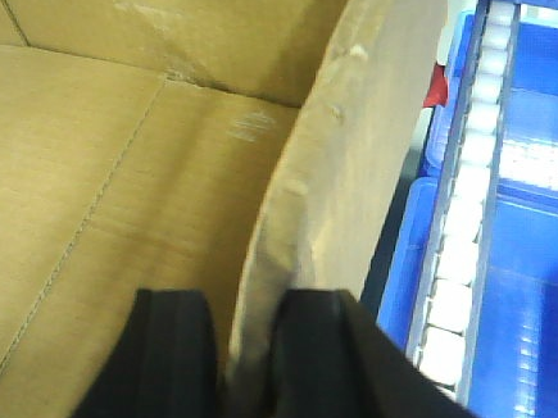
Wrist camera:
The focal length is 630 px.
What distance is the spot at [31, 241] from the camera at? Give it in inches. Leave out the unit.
13.0
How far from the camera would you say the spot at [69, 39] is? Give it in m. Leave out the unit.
0.389
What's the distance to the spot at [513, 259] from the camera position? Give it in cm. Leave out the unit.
92.2
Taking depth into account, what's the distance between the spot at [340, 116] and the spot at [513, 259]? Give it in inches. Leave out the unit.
34.0
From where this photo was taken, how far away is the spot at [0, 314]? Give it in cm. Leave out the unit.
31.6
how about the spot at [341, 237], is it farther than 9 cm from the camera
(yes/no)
Yes.
